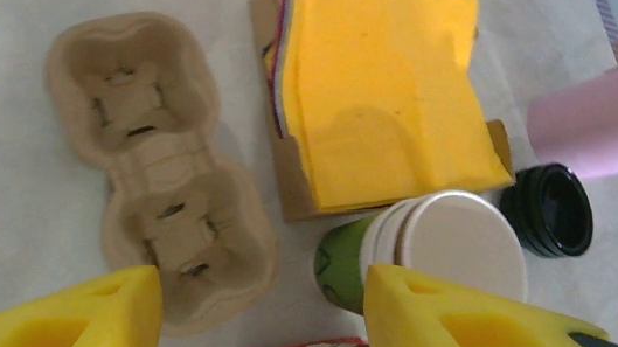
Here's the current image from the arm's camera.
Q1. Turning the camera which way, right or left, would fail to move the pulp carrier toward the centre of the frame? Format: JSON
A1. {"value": "right"}

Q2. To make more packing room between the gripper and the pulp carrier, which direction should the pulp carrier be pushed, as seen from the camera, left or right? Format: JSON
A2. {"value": "left"}

